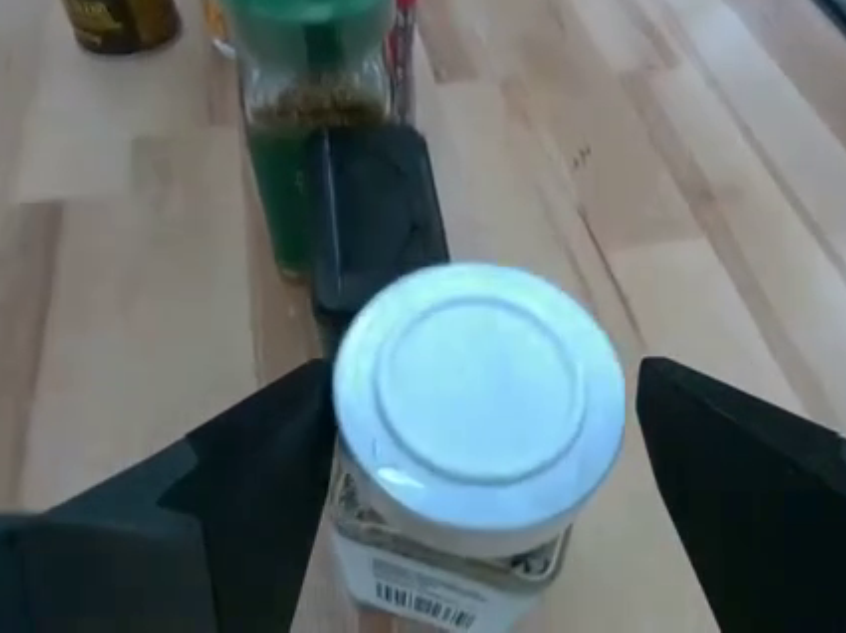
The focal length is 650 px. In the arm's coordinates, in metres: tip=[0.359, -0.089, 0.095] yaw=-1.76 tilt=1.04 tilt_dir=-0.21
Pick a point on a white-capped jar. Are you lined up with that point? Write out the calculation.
White-capped jar: pixel (480, 395)
Going straight down, the gripper lands at: (497, 392)
Gap right in the image: about -0.004 m
Gap up in the image: about -0.007 m
Image right, in the arm's axes = (cos(yaw), sin(yaw)) = (cos(-1.76), sin(-1.76)) = (-0.188, -0.982)
Image up, in the arm's axes = (-sin(yaw), cos(yaw)) = (0.982, -0.188)
Move = gap right * image right + gap up * image up = -0.004 * (-0.188, -0.982) + (-0.007) * (0.982, -0.188) = (-0.006, 0.005) m
New position = tip + move = (0.359, -0.089) + (-0.006, 0.005) = (0.353, -0.084) m
Distance to move = sqrt((-0.006)^2 + 0.005^2) = 0.008 m
Lined up (within 0.02 m)? 0.008 < 0.02, so yes
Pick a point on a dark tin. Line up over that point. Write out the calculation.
Dark tin: pixel (375, 215)
Going straight down, the gripper lands at: (497, 392)
Gap right in the image: about -0.024 m
Gap up in the image: about 0.050 m
Image right, in the arm's axes = (cos(yaw), sin(yaw)) = (cos(-1.76), sin(-1.76)) = (-0.188, -0.982)
Image up, in the arm's axes = (-sin(yaw), cos(yaw)) = (0.982, -0.188)
Move = gap right * image right + gap up * image up = -0.024 * (-0.188, -0.982) + 0.050 * (0.982, -0.188) = (0.054, 0.014) m
New position = tip + move = (0.359, -0.089) + (0.054, 0.014) = (0.413, -0.075) m
Distance to move = sqrt(0.054^2 + 0.014^2) = 0.056 m
Lined up before moving (within 0.02 m)? 0.056 >= 0.02, so no
